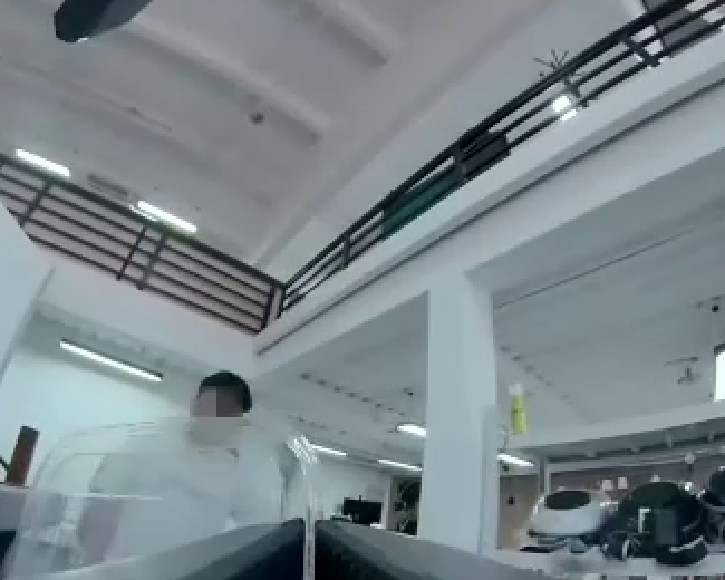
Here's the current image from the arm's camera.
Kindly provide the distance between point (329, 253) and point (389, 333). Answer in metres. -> 1.66 m
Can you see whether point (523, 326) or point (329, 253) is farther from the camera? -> point (329, 253)
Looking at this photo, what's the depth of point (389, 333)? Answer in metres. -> 2.20 m
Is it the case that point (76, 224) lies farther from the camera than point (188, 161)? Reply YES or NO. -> NO
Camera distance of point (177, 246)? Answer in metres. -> 3.42 m
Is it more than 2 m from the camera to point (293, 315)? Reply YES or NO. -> YES
